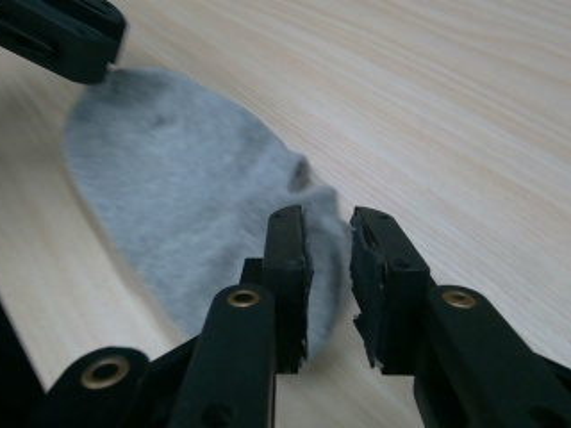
What distance is the sock near column 184, row 191 from the camera at? I need it in mm. Answer: 175
Which is more close to camera, point column 423, row 205 or point column 309, row 141? Answer: point column 423, row 205
depth of point column 423, row 118
I need it in mm. Answer: 182
How much distance separates the camera from point column 193, row 311? I need it in mm. Answer: 142
How far is point column 111, row 109 beyond point column 202, row 293 as seen from the camera? I need it in mm. Answer: 52
Point column 45, row 54 from the sock near column 184, row 191, distance? I need it in mm. Answer: 83
